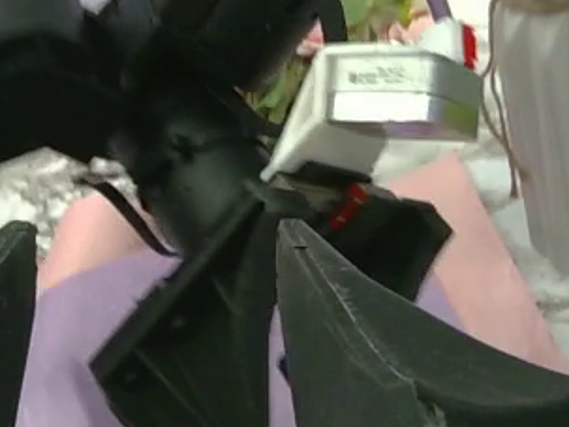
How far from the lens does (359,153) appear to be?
10.90 inches

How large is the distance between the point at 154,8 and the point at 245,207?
10.4 centimetres

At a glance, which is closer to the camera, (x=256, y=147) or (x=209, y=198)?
(x=209, y=198)

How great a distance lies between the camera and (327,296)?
105 millimetres

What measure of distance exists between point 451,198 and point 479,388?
53.1 centimetres

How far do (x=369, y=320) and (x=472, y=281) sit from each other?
461mm

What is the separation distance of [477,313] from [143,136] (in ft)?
0.987

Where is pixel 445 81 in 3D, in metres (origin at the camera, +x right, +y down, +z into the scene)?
(0.052, -0.043, 0.246)

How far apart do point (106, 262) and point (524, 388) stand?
49.2cm

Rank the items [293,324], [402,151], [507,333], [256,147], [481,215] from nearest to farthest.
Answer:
[293,324] → [256,147] → [507,333] → [481,215] → [402,151]

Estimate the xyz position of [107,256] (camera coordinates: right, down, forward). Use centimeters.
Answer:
(-13.2, 3.2, 54.3)

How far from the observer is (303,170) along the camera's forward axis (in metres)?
0.274

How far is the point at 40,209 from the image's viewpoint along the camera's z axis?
0.748 meters

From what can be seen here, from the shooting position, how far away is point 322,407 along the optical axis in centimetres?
10.8

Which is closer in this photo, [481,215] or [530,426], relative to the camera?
[530,426]

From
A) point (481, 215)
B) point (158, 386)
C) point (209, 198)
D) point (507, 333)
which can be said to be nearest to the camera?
point (158, 386)

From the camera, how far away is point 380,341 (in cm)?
8.9

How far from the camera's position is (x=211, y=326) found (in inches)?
9.95

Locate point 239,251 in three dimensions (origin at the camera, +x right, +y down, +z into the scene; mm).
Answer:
(-15, 12, 244)

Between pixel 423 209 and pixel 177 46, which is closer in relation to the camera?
pixel 177 46

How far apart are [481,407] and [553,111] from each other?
1.265 ft

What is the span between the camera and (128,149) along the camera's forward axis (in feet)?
1.030

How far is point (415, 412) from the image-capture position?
0.066 metres
